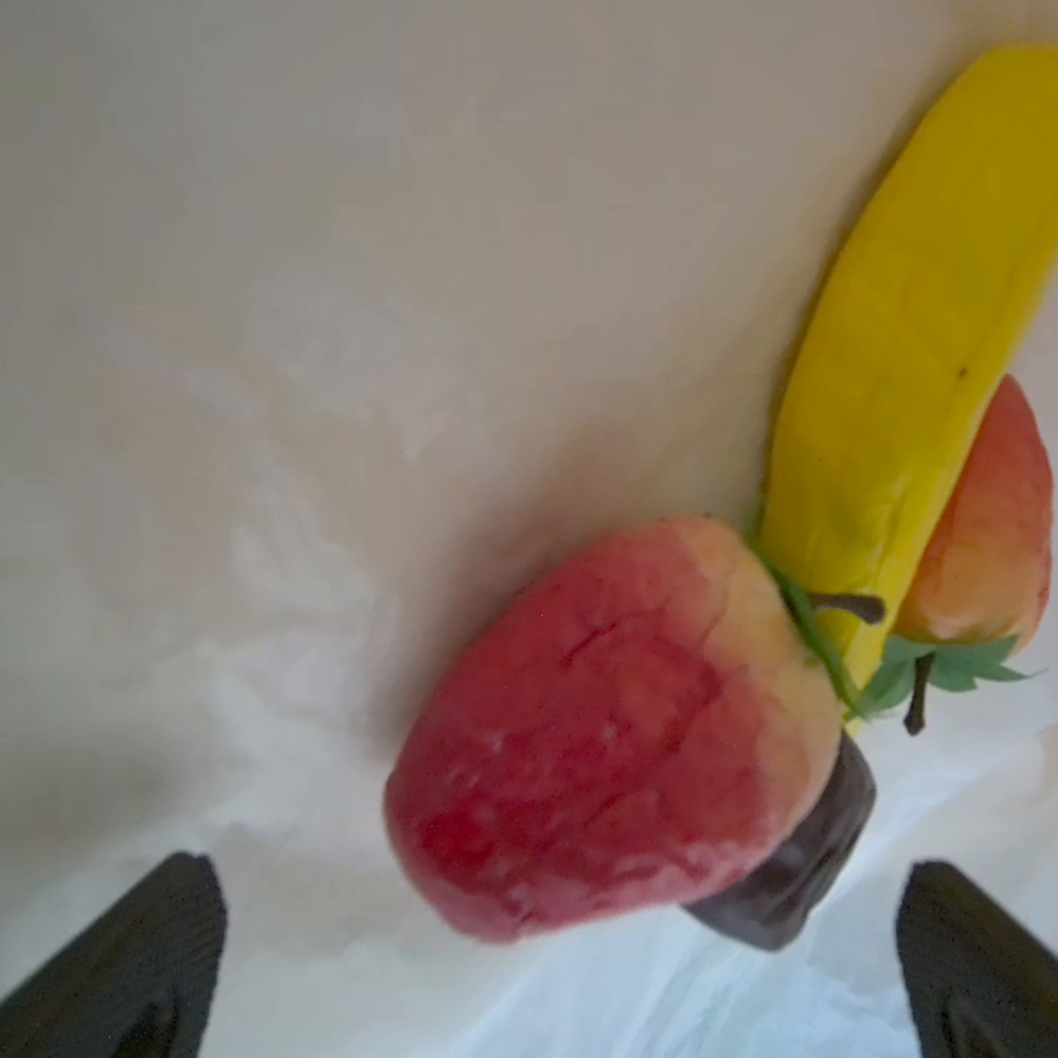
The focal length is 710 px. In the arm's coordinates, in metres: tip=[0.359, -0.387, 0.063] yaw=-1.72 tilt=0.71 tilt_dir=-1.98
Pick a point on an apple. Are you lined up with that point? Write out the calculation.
Apple: pixel (608, 735)
Spot straight below the gripper: (565, 898)
Offset right in the picture: about 0.013 m
Offset up in the picture: about 0.016 m
Picture right, in the arm's axes = (cos(yaw), sin(yaw)) = (cos(-1.72), sin(-1.72)) = (-0.149, -0.989)
Picture up, in the arm's axes = (-sin(yaw), cos(yaw)) = (0.989, -0.149)
Move = offset right * picture right + offset up * picture up = 0.013 * (-0.149, -0.989) + 0.016 * (0.989, -0.149) = (0.014, -0.015) m
Goal = tip + move = (0.359, -0.387) + (0.014, -0.015) = (0.373, -0.402) m
Length of the move = sqrt(0.014^2 + (-0.015)^2) = 0.021 m
Lined up (within 0.02 m)? 0.021 >= 0.02, so no
